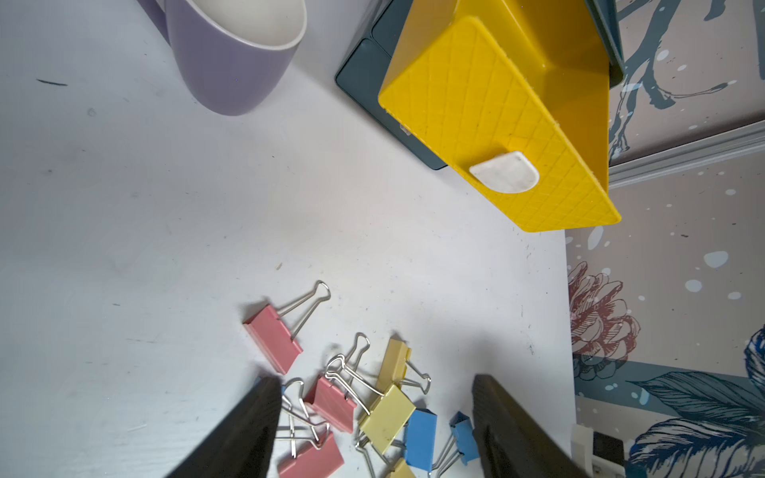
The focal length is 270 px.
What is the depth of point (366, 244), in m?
0.316
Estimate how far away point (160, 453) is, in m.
0.184
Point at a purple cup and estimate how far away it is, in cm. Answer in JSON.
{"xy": [235, 40], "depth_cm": 15.9}
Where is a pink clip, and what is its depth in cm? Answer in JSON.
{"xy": [275, 339], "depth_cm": 22.8}
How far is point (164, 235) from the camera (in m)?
0.205
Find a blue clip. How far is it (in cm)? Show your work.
Location: (420, 429)
Endpoints: (405, 438), (434, 441)
Size in pixels = sqrt((434 - 405)**2 + (441 - 438)**2) = 29 px
Physical size ~ 3.4 cm
Depth = focal length * physical size / size in pixels = 270 * 3.4 / 29 = 31.7 cm
